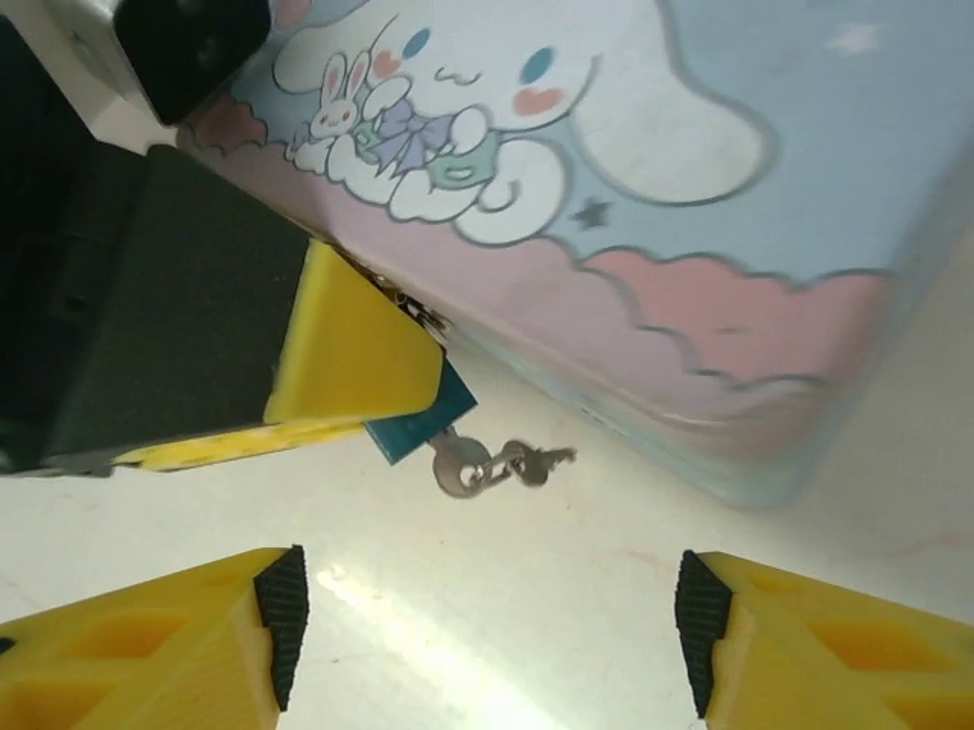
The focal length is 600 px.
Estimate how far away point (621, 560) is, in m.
0.18
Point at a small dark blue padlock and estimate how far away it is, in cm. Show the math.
Location: (401, 434)
Opposite edges: (379, 447), (461, 382)
Apparent span = √((461 − 379)² + (447 − 382)²) = 105 px
Real span ≈ 2.3 cm
Distance from the camera = focal length × real span / apparent span = 600 × 2.3 / 105 = 13.1 cm
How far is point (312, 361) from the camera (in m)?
0.11
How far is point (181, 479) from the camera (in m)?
0.25
